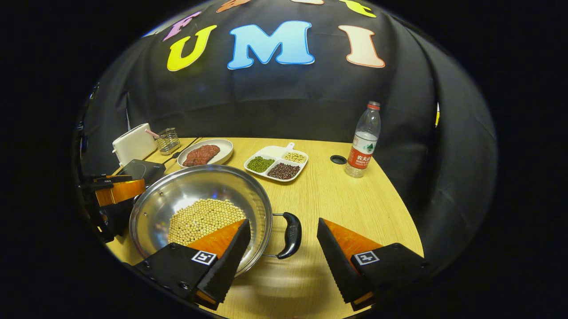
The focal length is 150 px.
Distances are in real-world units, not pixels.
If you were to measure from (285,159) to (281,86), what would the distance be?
0.331 m

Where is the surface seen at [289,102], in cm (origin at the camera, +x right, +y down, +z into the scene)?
(1.6, -27.0, 51.2)

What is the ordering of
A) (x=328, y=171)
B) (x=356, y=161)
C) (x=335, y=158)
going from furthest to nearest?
(x=335, y=158) → (x=328, y=171) → (x=356, y=161)

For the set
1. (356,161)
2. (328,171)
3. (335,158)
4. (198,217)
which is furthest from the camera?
(335,158)

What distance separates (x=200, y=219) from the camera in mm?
221

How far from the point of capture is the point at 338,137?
0.570m

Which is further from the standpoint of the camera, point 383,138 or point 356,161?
point 383,138

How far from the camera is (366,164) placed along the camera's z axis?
333mm

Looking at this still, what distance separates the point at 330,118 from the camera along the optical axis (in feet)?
1.735

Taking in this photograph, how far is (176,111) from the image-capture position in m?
0.549

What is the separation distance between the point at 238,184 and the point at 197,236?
144 mm

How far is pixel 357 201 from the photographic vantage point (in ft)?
0.918

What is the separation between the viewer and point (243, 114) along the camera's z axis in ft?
1.828

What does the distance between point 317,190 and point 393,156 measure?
1.659 feet

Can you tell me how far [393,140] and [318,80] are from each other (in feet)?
1.452

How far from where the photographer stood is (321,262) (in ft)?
0.540

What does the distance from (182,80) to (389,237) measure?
97.9 cm

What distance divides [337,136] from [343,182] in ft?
0.988

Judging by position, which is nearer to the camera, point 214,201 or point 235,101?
point 214,201

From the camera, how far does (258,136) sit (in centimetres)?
60.9

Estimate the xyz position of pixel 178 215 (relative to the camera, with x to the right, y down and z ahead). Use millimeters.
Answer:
(-221, 124, 215)

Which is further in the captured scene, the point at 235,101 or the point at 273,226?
the point at 235,101

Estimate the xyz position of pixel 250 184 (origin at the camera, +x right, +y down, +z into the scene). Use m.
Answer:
(-0.061, 0.042, 0.246)
